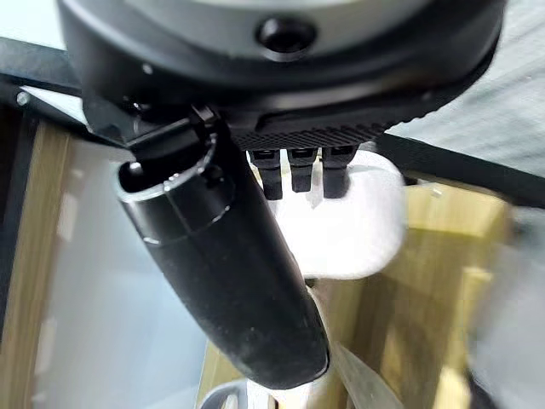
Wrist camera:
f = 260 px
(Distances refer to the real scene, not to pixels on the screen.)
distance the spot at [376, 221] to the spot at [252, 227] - 4.2 inches
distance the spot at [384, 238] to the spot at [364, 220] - 0.7 inches
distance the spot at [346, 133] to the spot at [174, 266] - 2.1 inches
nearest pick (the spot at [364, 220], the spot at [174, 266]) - the spot at [174, 266]
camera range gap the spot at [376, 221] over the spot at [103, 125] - 3.6 inches
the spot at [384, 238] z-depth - 5.9 inches
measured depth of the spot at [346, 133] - 2.6 inches
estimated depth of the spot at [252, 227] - 2.4 inches
